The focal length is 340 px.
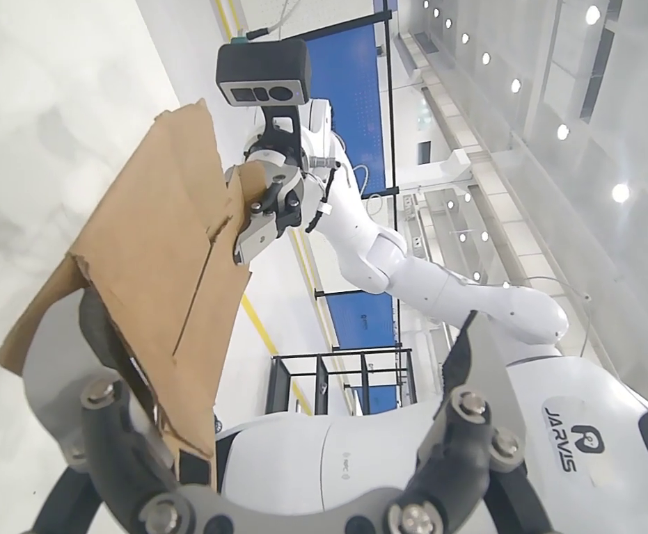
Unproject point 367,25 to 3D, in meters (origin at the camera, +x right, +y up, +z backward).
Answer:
(0.314, 1.738, -2.518)

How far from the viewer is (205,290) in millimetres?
193

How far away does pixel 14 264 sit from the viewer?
9.99 inches

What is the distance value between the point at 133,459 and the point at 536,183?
621.1cm

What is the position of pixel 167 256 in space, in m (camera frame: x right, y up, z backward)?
(-0.074, 0.005, -0.152)

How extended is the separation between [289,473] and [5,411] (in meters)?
0.405

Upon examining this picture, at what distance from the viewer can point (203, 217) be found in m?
0.190

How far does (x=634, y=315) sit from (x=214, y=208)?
541.3cm

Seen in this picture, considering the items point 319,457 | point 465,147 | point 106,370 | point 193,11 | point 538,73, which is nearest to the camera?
point 106,370

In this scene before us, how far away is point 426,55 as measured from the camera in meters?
6.536

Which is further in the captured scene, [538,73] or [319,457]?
[538,73]

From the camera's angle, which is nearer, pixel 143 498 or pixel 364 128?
pixel 143 498

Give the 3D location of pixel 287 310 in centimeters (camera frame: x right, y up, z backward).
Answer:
(-35.6, -42.0, -319.5)

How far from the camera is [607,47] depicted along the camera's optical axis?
394.9cm

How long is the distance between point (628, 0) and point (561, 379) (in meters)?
5.117

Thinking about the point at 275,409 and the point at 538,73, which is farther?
the point at 538,73

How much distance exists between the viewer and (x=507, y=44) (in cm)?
524.5

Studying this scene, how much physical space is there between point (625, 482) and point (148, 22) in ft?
7.178

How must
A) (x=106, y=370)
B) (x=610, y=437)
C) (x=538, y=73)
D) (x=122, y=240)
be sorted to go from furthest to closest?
1. (x=538, y=73)
2. (x=610, y=437)
3. (x=122, y=240)
4. (x=106, y=370)

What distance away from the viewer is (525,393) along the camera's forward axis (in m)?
0.423

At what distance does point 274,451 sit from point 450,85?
723.1 cm

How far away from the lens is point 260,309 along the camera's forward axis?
2556 millimetres

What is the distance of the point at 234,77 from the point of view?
24.3 cm
